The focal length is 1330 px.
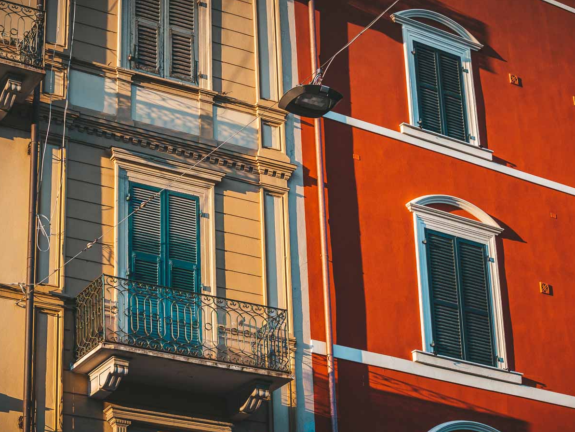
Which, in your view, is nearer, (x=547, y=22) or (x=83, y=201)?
(x=83, y=201)

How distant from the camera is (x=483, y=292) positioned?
20.6 m

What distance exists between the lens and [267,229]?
62.4 ft

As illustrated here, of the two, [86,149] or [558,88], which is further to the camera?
[558,88]

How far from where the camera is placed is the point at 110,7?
760 inches

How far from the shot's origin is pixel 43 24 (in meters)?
17.9

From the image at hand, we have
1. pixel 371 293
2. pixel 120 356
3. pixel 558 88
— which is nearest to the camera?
pixel 120 356

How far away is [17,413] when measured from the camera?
16.1 metres

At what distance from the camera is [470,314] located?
66.5 ft

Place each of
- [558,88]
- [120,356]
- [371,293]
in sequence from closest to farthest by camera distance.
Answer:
1. [120,356]
2. [371,293]
3. [558,88]

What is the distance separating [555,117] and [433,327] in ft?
17.5

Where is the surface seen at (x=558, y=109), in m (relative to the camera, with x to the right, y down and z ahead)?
(4.74, -1.85, 23.21)

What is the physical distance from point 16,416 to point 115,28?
20.0 feet

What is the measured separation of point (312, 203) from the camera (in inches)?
771

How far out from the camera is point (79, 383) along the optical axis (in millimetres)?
16618

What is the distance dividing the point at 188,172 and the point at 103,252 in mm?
1855

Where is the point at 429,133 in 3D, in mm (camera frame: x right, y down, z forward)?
(2269, -1307, 21226)

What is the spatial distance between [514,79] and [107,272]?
8.84 m

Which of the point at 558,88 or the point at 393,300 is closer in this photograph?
the point at 393,300

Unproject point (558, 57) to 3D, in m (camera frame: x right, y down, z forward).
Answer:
(4.85, -2.83, 23.81)

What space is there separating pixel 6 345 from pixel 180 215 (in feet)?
10.6

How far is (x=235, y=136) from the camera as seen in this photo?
63.6ft

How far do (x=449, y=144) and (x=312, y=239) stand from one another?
341 centimetres
